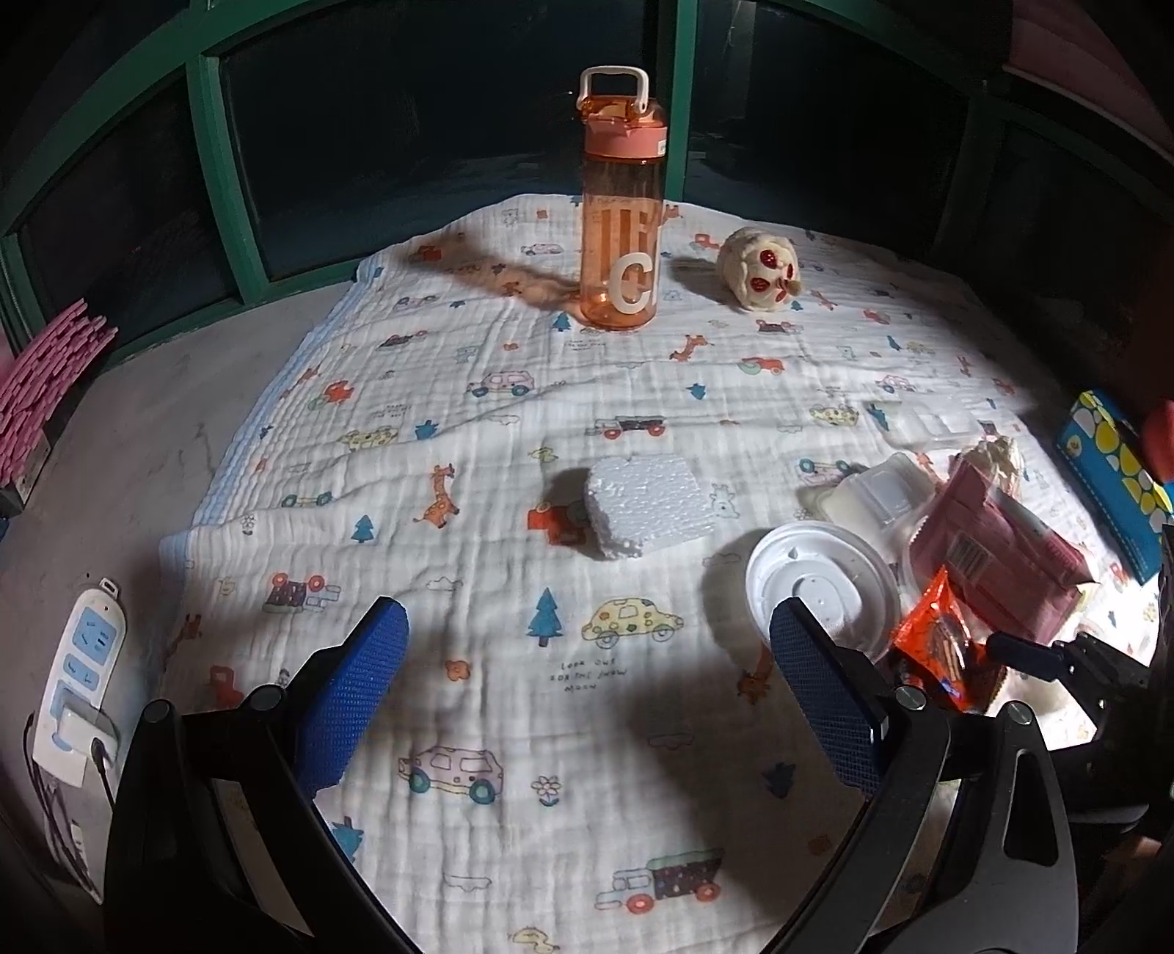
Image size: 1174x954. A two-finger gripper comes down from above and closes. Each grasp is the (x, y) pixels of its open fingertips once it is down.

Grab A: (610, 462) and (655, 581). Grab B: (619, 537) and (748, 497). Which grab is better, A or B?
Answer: A

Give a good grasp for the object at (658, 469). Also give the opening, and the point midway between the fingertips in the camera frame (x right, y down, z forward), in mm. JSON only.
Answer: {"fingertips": [[572, 531], [708, 495]], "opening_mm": 86, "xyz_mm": [30, 23, 259]}

